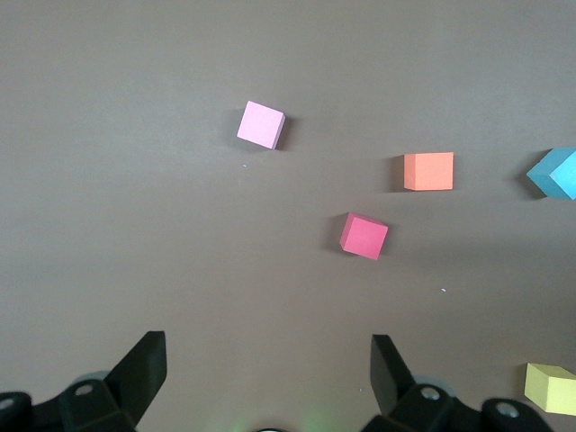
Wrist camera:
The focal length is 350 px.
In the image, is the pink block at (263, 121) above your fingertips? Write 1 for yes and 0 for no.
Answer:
1
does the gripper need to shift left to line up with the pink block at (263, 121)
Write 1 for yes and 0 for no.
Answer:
1
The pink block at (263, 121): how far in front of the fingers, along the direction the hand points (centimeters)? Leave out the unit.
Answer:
40.7
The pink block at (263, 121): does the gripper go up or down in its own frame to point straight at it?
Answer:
up
